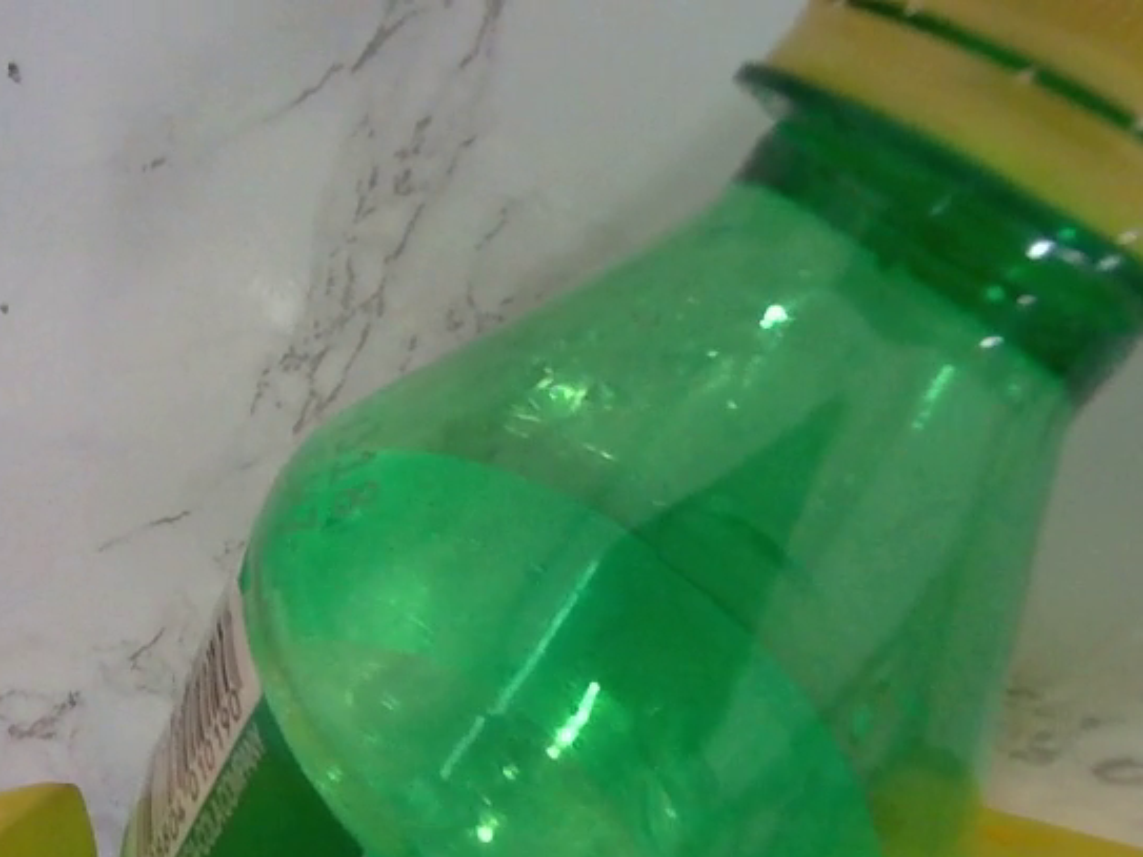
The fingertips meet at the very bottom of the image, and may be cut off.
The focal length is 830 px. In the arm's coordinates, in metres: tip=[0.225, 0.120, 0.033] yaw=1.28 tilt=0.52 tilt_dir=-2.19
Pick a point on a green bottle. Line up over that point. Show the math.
Green bottle: pixel (556, 626)
Spot straight below the gripper: (553, 740)
Offset right in the picture ≈ 0.011 m
Offset up in the picture ≈ 0.029 m
Picture right, in the arm's axes = (cos(yaw), sin(yaw)) = (cos(1.28), sin(1.28)) = (0.287, 0.958)
Picture up, in the arm's axes = (-sin(yaw), cos(yaw)) = (-0.958, 0.287)
Move = offset right × picture right + offset up × picture up = 0.011 × (0.287, 0.958) + 0.029 × (-0.958, 0.287) = (-0.025, 0.019) m
New position = tip + move = (0.225, 0.120) + (-0.025, 0.019) = (0.200, 0.139) m
Distance to move = √((-0.025)² + 0.019²) = 0.031 m
Lined up before the move (within 0.02 m)? 0.031 ≥ 0.02, so no
